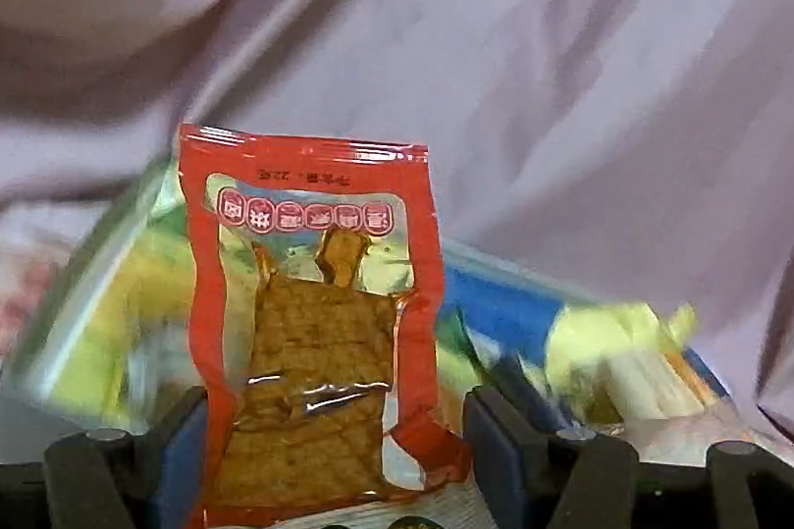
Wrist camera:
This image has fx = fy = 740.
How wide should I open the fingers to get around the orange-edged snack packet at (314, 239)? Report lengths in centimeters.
6 cm wide.
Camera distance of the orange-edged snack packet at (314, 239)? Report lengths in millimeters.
I'd estimate 194 mm.
